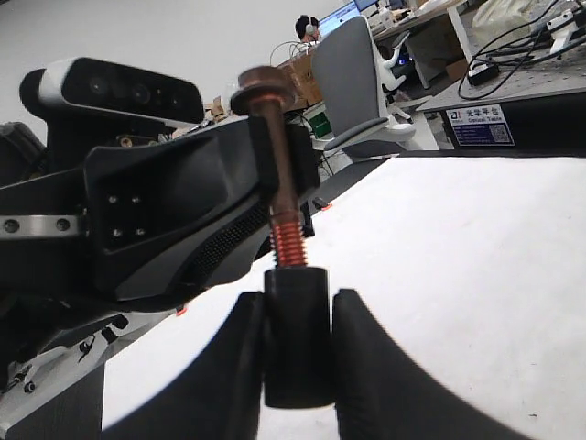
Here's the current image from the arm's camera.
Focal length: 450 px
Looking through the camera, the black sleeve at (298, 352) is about 104 millimeters away.
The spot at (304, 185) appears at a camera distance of 122 millimeters.
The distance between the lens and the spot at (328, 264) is 578 millimeters.
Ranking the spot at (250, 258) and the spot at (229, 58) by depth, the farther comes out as the spot at (229, 58).
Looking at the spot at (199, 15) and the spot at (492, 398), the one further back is the spot at (199, 15).
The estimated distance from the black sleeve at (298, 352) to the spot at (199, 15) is 3334 millimeters.
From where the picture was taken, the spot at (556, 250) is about 394 millimeters away.
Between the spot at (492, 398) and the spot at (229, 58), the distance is 3167 millimeters.
